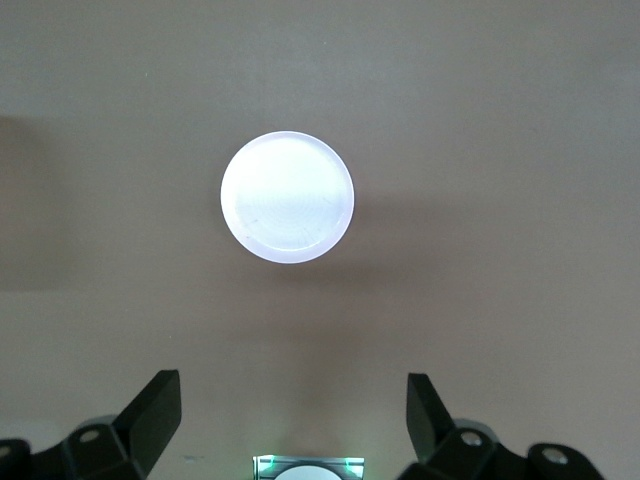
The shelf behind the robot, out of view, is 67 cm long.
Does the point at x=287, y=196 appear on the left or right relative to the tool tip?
Left.

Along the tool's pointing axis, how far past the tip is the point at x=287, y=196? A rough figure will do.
401 millimeters.

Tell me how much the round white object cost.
I can't tell what the round white object cost from the photo.

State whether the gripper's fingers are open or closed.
The gripper's fingers are open, with a wide gap between them.

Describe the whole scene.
A bright white disc sits on a plain grey-brown surface with soft shadows across it. Two black gripper fingers reach in from the lower left and lower right. Between them, at the bottom edge, is part of a device with greenish highlights and a pale rounded shape.

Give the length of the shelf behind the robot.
The shelf behind the robot is 67 cm long.

